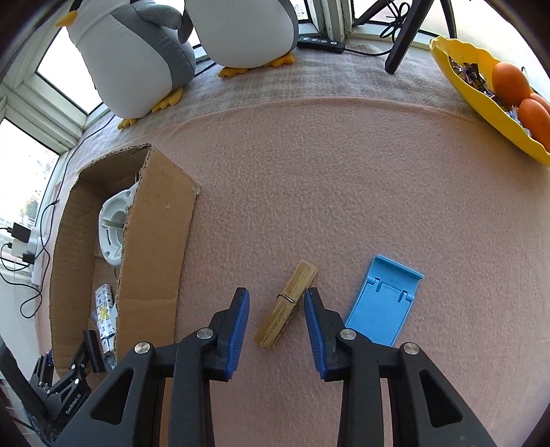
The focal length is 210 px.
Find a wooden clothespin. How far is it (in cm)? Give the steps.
Location: (289, 300)
Opposite edges: (276, 299), (295, 311)
Span in the image = √((295 − 276)² + (311 − 299)²) = 22 px
Physical span ≈ 1.4 cm
Distance from the camera = focal length × physical span / span in the image = 210 × 1.4 / 22 = 13.4 cm
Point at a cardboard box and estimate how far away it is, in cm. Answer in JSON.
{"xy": [146, 289], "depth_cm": 11.6}
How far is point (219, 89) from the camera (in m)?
0.218
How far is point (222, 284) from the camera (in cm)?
14.9
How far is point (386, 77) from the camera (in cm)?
16.5
